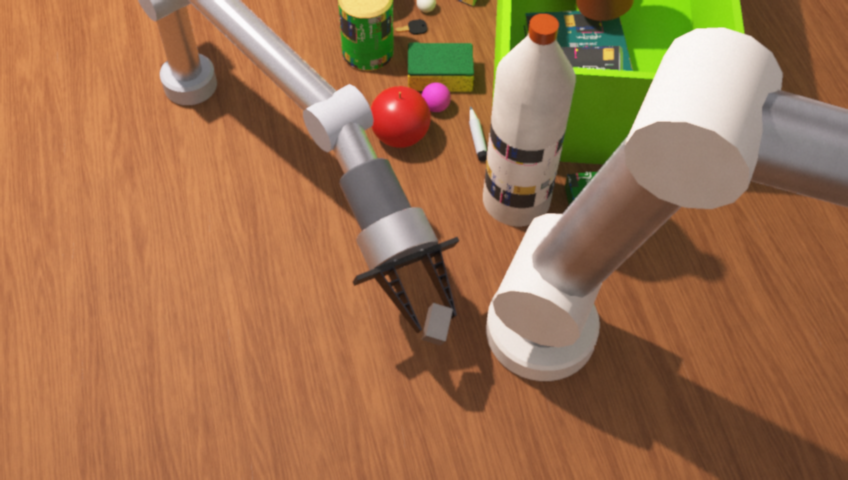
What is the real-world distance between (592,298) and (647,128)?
334 mm

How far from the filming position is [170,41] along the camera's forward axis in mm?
1292

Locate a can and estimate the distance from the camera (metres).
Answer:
(366, 33), 1.352 metres

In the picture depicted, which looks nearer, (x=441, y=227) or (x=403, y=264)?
(x=403, y=264)

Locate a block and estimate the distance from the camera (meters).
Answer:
(437,324), 1.086 meters

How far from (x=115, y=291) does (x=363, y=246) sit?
0.33 m

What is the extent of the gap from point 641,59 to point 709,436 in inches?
22.64

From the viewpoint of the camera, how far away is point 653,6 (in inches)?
58.84

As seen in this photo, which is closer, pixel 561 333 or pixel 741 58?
pixel 741 58

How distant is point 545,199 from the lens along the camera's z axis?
4.087 feet

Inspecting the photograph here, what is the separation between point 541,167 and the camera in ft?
3.86

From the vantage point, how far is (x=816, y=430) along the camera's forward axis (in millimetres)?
1126

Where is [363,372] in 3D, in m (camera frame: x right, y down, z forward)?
(-0.070, 0.154, 1.157)

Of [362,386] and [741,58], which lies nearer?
[741,58]

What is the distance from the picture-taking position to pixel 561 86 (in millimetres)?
1078

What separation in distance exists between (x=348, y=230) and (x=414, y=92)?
8.01 inches

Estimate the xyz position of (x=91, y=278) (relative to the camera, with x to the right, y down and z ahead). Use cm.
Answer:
(-40.8, 4.7, 122.1)

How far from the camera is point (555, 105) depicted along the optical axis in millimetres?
1086

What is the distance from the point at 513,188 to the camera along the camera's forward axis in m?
1.21
